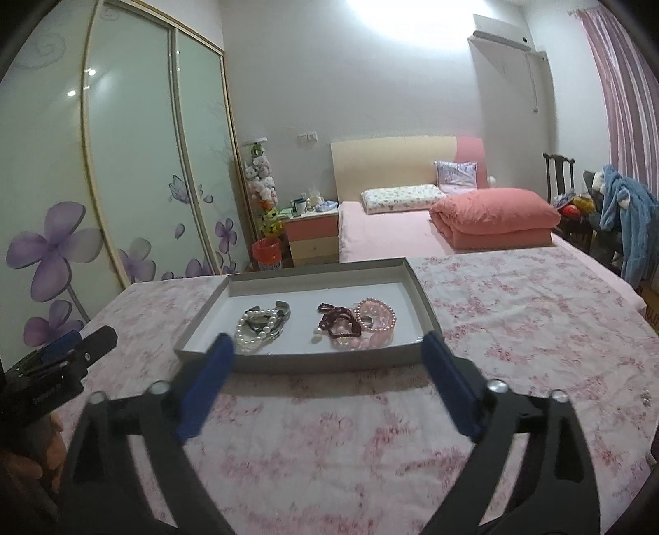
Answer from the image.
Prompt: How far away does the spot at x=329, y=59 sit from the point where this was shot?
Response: 173.9 centimeters

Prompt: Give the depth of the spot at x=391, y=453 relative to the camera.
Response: 16.8 centimeters

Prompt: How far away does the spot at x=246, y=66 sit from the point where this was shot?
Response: 176.5 centimeters

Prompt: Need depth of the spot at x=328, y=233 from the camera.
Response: 210.6 centimeters

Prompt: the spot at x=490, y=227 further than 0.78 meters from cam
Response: yes

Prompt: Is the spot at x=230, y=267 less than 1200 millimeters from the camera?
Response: no

